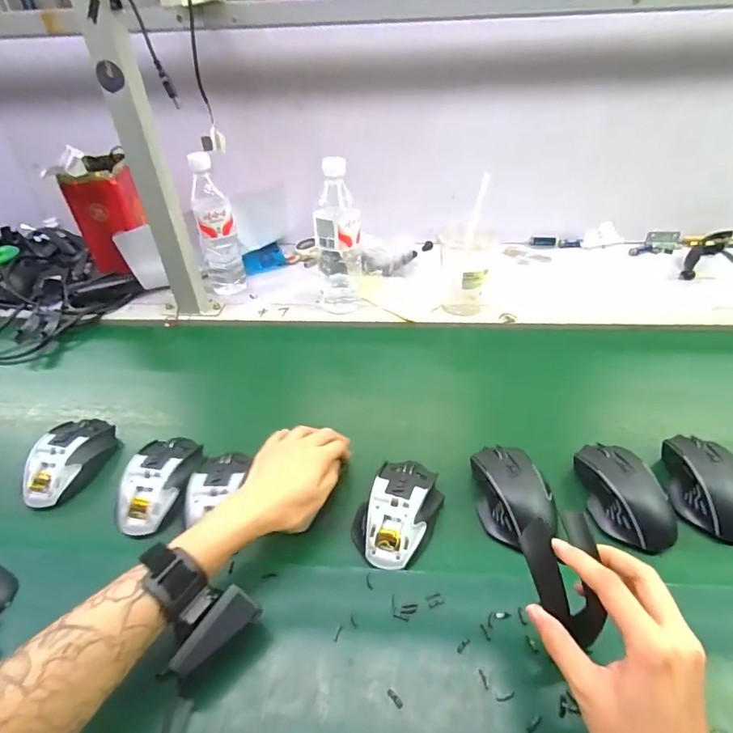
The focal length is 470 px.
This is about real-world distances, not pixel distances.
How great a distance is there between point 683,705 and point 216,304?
736 millimetres

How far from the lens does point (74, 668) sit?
30.2 cm

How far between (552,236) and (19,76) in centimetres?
99.7

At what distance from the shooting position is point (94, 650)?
0.310m

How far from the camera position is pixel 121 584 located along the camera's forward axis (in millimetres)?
342

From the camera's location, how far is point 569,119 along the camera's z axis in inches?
32.81

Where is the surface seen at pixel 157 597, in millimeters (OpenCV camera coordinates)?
(-150, 166, 340)

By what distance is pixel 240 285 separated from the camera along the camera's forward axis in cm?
83.5

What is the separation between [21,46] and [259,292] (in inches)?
21.32

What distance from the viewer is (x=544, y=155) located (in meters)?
0.867

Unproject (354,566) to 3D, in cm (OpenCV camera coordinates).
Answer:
(-1.1, 18.5, 43.8)

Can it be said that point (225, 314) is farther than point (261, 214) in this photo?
No

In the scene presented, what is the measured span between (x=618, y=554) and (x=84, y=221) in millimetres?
871

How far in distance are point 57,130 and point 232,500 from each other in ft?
3.000

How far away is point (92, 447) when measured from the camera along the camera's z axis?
534 mm

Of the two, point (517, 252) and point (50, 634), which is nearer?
point (50, 634)

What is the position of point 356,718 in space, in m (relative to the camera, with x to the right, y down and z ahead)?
(-0.007, 0.255, 0.344)

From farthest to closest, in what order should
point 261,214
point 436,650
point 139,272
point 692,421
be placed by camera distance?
point 261,214
point 139,272
point 692,421
point 436,650

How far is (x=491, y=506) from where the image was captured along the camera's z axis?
46.9 centimetres

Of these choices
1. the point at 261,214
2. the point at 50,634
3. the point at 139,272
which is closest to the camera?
the point at 50,634

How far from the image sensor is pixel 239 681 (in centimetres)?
36.2

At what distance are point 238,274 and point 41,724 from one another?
0.657 m
